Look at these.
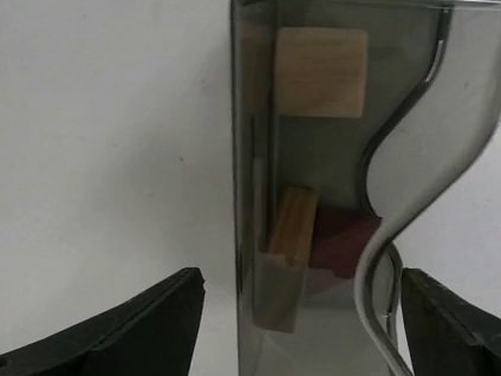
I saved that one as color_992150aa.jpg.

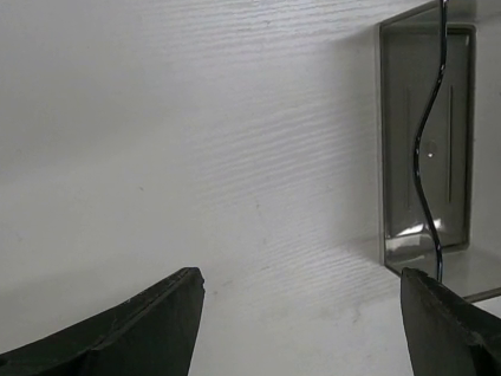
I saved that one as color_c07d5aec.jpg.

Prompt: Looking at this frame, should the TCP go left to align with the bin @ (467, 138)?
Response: No

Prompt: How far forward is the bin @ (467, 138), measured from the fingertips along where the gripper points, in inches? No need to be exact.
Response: Close to 6 in.

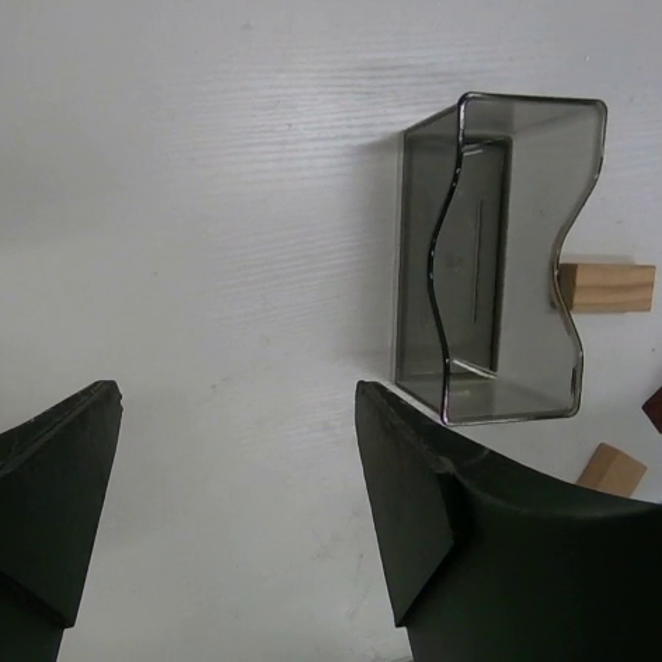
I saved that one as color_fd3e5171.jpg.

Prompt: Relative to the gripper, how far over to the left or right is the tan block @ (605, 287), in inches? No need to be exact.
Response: Around 9 in to the right.

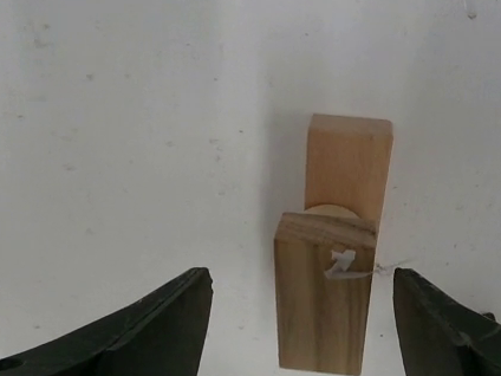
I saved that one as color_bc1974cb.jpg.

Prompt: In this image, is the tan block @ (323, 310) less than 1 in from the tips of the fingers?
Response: Yes

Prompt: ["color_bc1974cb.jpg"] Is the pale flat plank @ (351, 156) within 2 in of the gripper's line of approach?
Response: Yes

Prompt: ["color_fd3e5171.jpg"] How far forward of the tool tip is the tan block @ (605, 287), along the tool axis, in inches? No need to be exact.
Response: 6 in ahead.

